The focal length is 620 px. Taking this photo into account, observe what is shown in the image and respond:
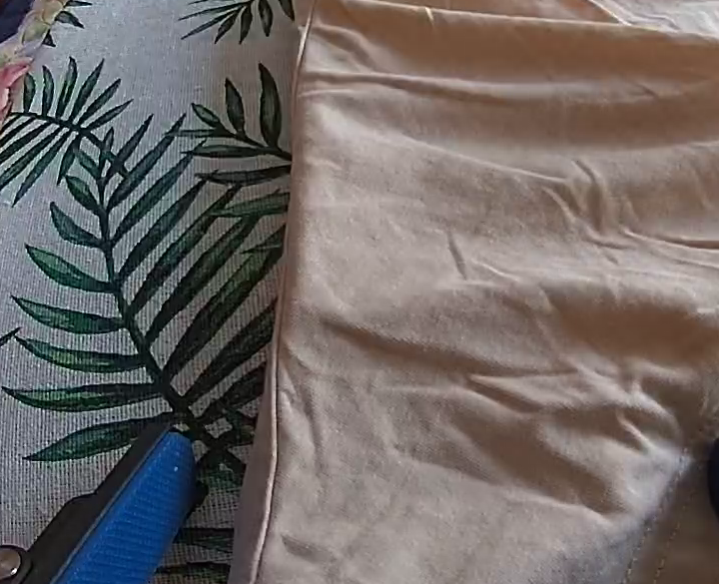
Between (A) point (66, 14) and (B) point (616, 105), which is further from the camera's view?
(A) point (66, 14)

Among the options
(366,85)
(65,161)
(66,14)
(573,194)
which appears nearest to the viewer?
(573,194)

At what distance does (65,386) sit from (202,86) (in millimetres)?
101

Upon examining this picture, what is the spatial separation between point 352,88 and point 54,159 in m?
0.096

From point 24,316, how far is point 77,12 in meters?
0.154

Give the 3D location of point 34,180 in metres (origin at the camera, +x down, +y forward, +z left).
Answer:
(-0.032, 0.165, 0.099)

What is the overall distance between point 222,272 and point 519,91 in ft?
0.270

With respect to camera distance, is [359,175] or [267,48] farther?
[267,48]

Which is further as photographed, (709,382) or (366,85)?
(366,85)

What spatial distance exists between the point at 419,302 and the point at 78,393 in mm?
77

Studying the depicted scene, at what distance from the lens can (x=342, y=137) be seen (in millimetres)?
137

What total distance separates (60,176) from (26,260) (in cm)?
3.1

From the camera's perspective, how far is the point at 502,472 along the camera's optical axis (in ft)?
0.307

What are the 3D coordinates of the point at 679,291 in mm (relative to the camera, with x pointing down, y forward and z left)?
(0, 103, -59)

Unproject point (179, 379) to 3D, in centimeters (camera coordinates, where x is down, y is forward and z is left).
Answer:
(1.8, 12.5, 3.8)

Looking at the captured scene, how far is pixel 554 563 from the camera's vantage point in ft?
0.278

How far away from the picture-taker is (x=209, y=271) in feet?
0.461

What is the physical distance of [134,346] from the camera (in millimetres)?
130

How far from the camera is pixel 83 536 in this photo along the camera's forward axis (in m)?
0.079

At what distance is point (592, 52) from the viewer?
0.142 meters

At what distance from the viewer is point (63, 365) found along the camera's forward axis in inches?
5.07

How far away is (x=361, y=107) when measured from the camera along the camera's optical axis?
0.468ft

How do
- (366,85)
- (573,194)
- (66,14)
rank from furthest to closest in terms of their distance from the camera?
(66,14) → (366,85) → (573,194)
